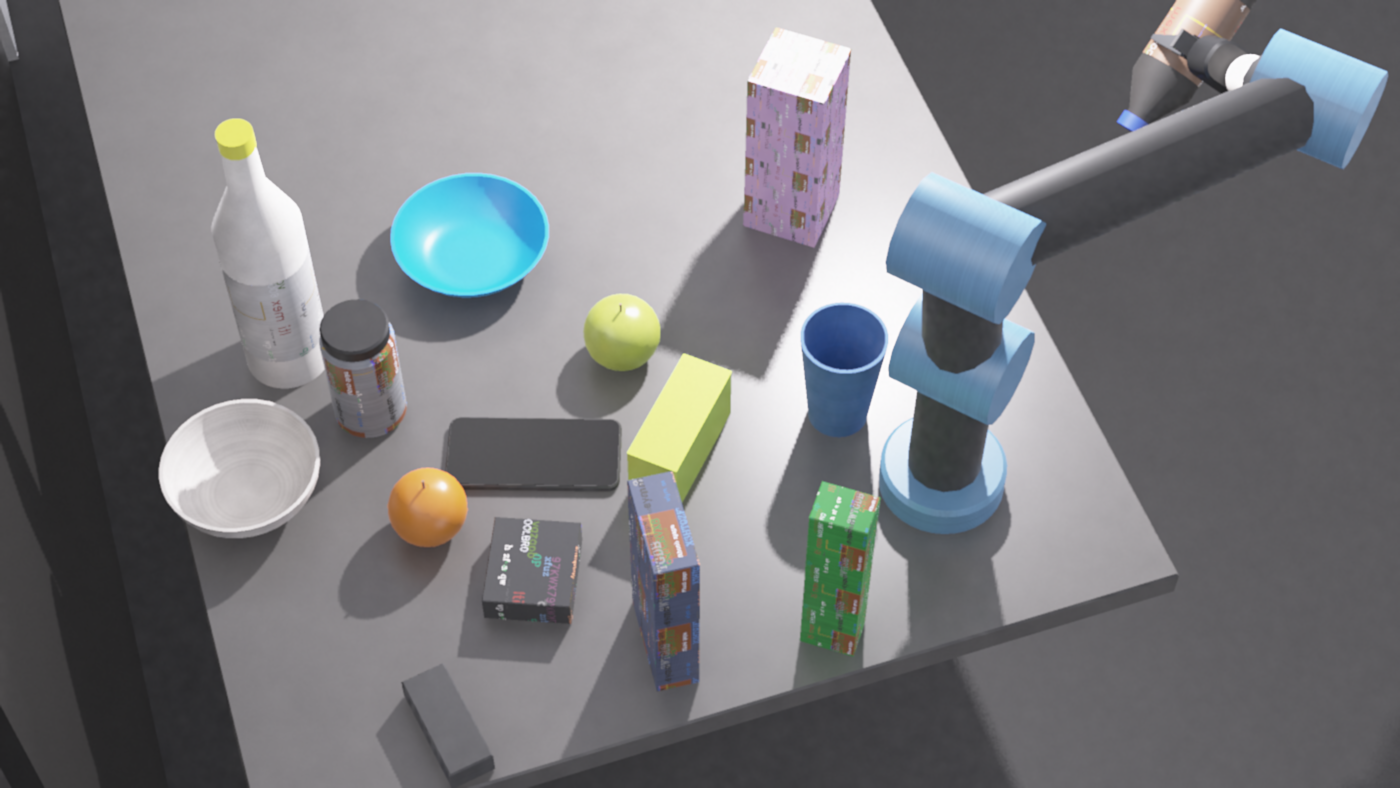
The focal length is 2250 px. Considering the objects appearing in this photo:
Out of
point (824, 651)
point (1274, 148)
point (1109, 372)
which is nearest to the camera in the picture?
point (1274, 148)

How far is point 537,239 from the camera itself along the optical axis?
211.0 cm

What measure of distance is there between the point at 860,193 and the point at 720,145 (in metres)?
0.148

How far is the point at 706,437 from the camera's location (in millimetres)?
1968

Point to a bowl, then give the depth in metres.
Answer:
(240, 468), 1.983 metres

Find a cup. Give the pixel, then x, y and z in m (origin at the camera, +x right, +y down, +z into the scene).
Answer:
(841, 349), at (0.126, -0.039, 1.995)

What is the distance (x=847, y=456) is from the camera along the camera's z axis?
1.996 m

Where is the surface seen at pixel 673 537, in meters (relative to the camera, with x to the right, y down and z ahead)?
(-0.020, 0.110, 1.726)

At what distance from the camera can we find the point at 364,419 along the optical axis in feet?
6.485

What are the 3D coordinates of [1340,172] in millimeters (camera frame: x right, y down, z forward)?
(888, -307, 3117)

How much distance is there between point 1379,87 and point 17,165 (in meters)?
1.770

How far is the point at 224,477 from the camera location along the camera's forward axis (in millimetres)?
1977

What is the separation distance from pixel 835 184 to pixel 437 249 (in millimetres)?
382

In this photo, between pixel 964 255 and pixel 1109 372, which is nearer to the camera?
pixel 964 255

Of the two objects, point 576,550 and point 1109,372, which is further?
point 1109,372

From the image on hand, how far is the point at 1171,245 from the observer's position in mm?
3041

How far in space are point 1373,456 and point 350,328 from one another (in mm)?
1481

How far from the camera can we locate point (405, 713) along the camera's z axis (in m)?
1.847

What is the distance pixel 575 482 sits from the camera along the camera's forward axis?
1970 millimetres
